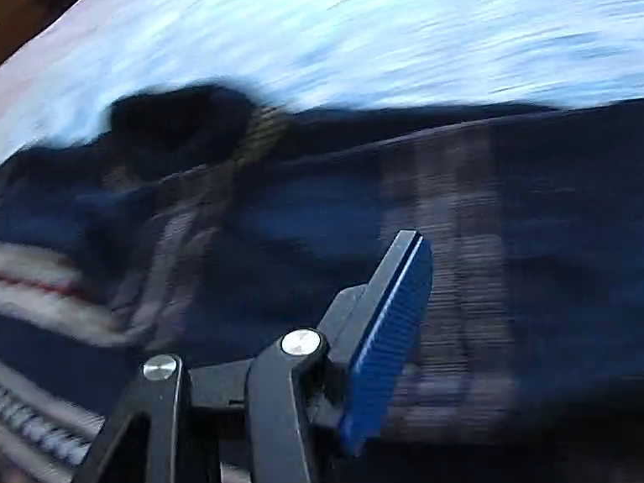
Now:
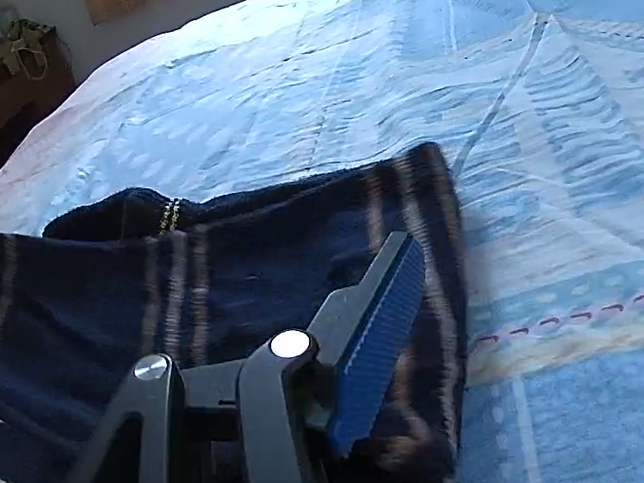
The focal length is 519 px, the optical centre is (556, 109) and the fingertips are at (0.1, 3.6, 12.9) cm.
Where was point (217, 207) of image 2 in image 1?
[311, 123]
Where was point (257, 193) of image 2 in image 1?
[359, 116]
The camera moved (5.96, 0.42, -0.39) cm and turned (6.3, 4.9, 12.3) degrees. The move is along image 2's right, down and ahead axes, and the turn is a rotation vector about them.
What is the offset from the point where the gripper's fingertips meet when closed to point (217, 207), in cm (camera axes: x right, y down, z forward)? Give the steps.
Match in image 1: (311, 123)
Lens distortion: too large to triangulate
Depth ≈ 25.4 cm
Right of the camera ≈ -20.0 cm
Down from the camera ≈ 5.8 cm
Offset = (right, down, depth) − fingertips = (-20.0, 5.8, 25.4) − (0.1, 3.6, 12.9) = (-20.1, 2.2, 12.5) cm
Would the fingertips close on that exact spot? no
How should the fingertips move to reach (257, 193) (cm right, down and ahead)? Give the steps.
Match in image 1: (359, 116)
Lens distortion: too large to triangulate
Depth ≈ 26.3 cm
Right of the camera ≈ -17.4 cm
Down from the camera ≈ 4.9 cm
Offset = (right, down, depth) − fingertips = (-17.4, 4.9, 26.3) − (0.1, 3.6, 12.9) = (-17.5, 1.3, 13.4) cm
Would the fingertips close on that exact spot? no
